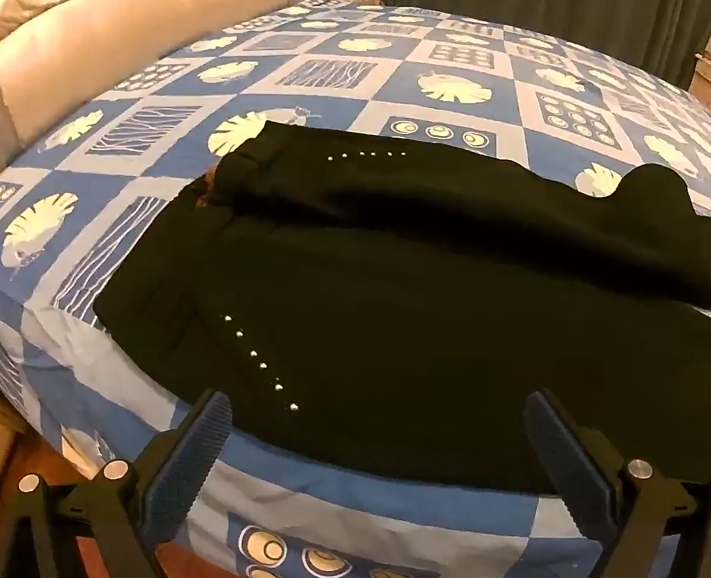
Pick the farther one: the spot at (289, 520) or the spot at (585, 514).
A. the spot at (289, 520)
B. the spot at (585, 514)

A. the spot at (289, 520)

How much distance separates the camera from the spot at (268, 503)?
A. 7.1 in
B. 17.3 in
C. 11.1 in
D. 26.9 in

A. 7.1 in

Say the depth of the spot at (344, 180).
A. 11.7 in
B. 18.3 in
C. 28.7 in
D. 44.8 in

A. 11.7 in

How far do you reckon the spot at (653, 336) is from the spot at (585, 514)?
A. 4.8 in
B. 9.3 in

B. 9.3 in

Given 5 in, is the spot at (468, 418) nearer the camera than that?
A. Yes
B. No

B. No

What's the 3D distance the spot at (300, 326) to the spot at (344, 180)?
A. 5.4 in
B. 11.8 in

A. 5.4 in

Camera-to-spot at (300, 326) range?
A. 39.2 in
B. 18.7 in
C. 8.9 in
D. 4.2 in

C. 8.9 in

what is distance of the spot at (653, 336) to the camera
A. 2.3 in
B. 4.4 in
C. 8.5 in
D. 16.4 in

C. 8.5 in

